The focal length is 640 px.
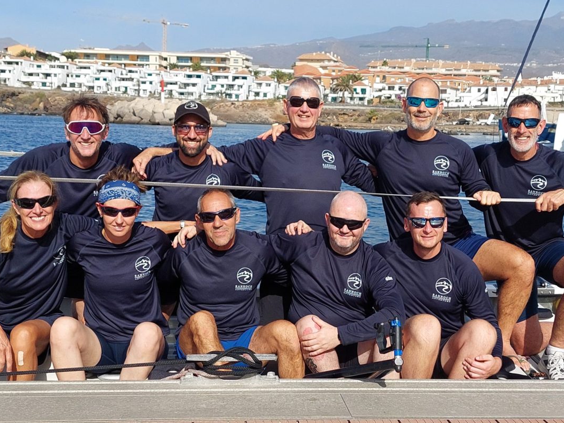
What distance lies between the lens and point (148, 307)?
12.6 feet

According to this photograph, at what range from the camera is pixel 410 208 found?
3.86 metres

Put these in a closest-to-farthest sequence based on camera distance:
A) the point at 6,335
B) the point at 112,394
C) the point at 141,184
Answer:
the point at 112,394
the point at 6,335
the point at 141,184

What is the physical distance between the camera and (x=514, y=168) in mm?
4554

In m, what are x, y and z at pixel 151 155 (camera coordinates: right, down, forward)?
(-0.93, -0.40, 4.57)

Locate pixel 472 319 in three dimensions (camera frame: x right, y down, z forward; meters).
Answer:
(1.15, 0.65, 3.86)

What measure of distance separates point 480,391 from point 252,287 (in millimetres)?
1490

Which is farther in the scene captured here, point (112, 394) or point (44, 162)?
point (44, 162)

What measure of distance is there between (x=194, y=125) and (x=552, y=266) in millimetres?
2585

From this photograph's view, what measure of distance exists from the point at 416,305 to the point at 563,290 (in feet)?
6.03

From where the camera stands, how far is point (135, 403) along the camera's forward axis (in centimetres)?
273

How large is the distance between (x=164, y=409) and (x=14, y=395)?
2.16 feet

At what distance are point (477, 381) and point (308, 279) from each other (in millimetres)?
1200

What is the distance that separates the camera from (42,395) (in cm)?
275

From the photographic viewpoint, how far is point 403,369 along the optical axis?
356 cm

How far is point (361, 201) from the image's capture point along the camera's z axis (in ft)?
12.0

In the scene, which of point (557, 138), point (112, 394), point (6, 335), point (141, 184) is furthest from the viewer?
point (557, 138)

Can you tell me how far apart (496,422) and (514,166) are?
2319 mm

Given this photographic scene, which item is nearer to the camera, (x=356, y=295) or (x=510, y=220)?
(x=356, y=295)

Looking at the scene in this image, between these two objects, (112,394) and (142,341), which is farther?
(142,341)

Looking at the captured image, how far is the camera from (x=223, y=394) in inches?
111

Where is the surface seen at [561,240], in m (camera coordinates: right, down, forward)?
(1.97, 0.21, 4.51)

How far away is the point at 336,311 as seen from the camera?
385cm
